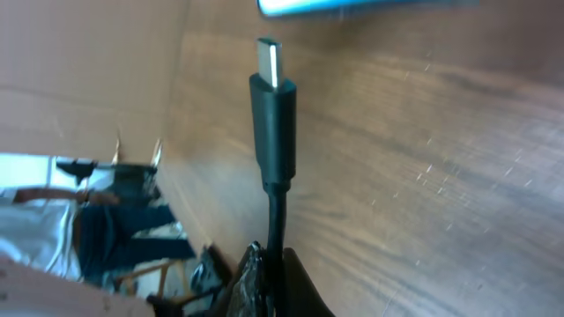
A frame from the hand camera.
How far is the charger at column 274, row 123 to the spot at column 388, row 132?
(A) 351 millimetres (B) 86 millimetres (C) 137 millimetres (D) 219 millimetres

D

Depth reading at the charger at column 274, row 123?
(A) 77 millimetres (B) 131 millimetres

A

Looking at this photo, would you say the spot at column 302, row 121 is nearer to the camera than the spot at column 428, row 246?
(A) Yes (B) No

B

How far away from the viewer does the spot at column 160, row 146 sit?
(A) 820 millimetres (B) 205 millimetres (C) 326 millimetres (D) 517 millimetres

A

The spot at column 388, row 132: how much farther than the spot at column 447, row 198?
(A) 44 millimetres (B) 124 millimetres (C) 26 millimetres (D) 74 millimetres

A

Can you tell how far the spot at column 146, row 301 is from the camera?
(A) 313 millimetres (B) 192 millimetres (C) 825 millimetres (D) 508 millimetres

A

